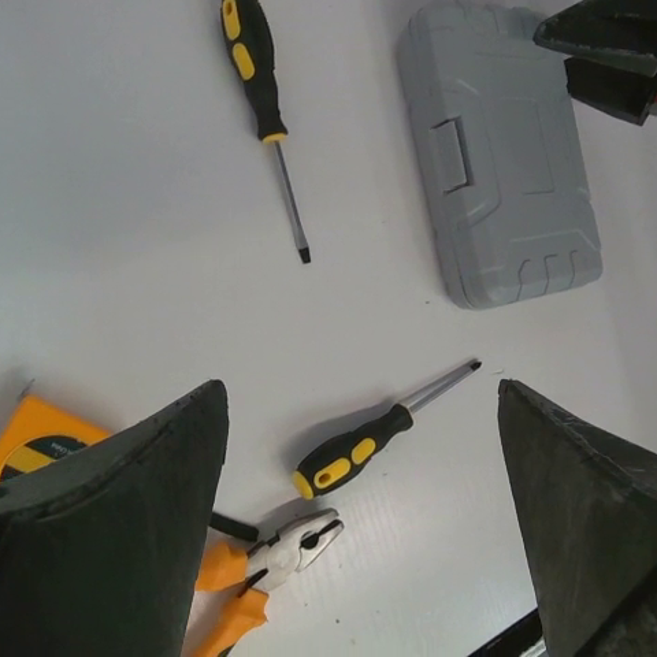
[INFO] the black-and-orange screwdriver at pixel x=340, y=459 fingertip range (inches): 6.4
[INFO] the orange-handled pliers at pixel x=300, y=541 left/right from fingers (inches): 1.4 to the left
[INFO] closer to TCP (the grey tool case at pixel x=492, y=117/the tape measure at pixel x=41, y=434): tape measure
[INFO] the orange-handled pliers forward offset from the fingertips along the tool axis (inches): 0.7
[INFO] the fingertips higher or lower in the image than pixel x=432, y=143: lower
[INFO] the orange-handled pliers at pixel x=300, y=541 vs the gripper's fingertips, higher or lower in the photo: lower
